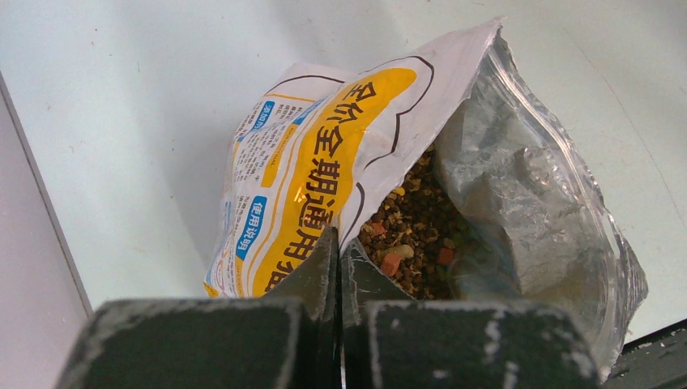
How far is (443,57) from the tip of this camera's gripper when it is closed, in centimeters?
9.4

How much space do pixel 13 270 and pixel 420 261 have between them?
1.513 ft

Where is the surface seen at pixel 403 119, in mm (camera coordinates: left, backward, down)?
(-24, -145, -32)

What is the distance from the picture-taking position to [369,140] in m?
0.146

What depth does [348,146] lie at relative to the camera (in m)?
0.152

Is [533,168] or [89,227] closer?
[533,168]

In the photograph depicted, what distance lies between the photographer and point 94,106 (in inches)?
16.92

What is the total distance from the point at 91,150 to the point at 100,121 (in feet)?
0.122

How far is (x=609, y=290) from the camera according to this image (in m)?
0.183

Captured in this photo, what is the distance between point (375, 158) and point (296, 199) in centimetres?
4.5

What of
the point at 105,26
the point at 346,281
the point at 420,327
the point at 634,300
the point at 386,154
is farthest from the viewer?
the point at 105,26

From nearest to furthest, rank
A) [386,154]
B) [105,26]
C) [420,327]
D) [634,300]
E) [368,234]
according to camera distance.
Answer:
1. [420,327]
2. [386,154]
3. [634,300]
4. [368,234]
5. [105,26]

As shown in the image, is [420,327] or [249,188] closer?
[420,327]

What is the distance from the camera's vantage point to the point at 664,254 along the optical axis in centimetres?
38.9

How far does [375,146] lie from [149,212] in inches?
14.73

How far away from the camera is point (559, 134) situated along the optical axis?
0.181 m

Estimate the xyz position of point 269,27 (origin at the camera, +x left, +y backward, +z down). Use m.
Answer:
(0.094, -0.425, -0.205)

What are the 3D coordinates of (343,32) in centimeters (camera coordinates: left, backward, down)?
(0.2, -42.0, -19.8)

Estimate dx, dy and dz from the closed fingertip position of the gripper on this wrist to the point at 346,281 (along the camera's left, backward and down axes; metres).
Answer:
(-0.003, 0.057, 0.005)

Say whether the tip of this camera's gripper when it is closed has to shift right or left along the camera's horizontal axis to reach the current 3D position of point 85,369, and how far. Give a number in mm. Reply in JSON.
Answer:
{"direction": "left", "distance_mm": 21}

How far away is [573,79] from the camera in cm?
40.4

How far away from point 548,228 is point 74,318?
523mm

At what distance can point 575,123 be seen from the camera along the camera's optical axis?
401 mm

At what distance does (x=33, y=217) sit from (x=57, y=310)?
11.8 centimetres

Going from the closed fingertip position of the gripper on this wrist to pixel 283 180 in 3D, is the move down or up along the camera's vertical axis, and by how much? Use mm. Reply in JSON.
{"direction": "up", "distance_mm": 25}

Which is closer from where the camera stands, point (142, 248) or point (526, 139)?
point (526, 139)

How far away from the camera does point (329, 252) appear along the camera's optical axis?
0.368 ft
